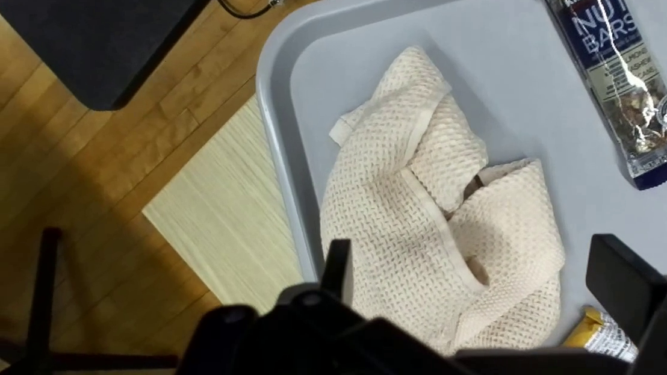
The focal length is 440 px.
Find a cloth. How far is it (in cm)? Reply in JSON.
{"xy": [384, 234], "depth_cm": 27.8}
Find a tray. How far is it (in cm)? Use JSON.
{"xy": [516, 70], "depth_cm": 29.4}
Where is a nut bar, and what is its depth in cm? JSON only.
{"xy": [622, 85], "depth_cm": 26.9}
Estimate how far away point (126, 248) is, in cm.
127.2
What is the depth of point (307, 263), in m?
0.34
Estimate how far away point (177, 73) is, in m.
1.13
